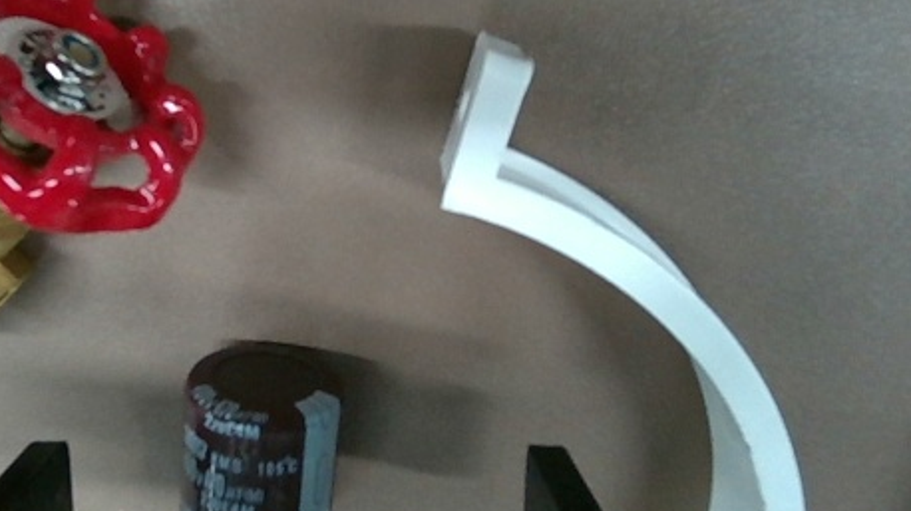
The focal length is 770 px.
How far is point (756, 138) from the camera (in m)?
0.14
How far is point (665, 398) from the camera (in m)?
0.16
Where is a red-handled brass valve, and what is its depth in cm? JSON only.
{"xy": [32, 98], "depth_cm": 10.6}
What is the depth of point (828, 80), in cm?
13.6
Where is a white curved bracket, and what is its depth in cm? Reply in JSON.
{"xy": [639, 287], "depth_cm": 12.3}
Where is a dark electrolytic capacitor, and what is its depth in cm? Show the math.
Pixel: (259, 486)
Edges: (185, 483), (332, 490)
Size in pixels = √((332 - 185)² + (490 - 483)²) = 147 px
True size ≈ 2.7 cm
Depth = focal length · true size / size in pixels = 770 · 2.7 / 147 = 14.1 cm
